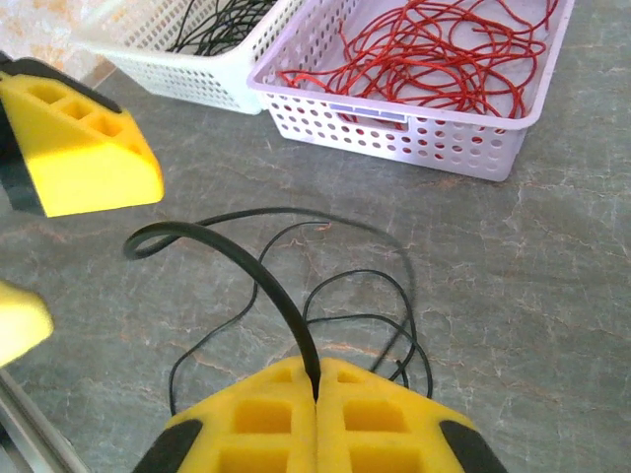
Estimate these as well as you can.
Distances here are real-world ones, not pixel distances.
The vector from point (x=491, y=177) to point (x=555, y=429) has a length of 19.7 centimetres.
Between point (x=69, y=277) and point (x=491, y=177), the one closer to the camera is point (x=491, y=177).
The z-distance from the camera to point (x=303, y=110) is 36.6 centimetres.
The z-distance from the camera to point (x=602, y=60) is 38.6 centimetres.
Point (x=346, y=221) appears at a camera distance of 35.8 centimetres.
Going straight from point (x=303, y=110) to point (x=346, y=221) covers 11.3 centimetres.
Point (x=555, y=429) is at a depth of 24.3 centimetres.
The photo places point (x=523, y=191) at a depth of 33.3 centimetres.
